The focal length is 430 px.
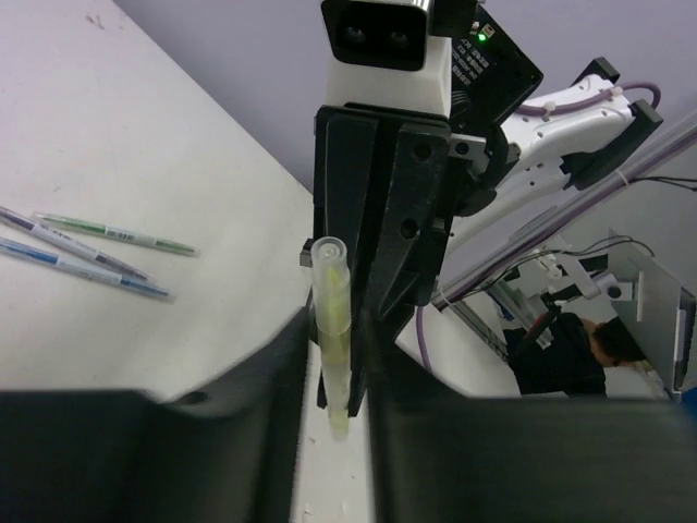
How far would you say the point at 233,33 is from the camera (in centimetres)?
69.3

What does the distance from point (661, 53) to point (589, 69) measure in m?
0.363

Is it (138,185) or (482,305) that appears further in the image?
(482,305)

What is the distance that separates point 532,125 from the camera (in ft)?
1.182

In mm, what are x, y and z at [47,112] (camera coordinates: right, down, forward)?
(-301, -149, 410)

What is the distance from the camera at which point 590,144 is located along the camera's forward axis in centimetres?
41.6

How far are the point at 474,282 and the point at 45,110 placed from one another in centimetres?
74.9

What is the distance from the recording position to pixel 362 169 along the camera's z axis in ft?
0.595

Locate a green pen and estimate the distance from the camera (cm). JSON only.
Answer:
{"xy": [114, 234], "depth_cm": 37.9}

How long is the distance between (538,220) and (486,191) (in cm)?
53.9

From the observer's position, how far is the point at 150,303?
37.0cm

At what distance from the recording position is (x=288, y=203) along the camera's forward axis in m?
0.681

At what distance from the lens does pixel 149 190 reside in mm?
454

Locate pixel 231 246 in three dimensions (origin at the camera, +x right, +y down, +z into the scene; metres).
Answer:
(-0.148, -0.022, 0.505)

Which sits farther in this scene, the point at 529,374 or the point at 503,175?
the point at 529,374

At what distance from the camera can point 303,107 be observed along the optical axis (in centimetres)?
74.6

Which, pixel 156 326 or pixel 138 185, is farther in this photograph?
pixel 138 185
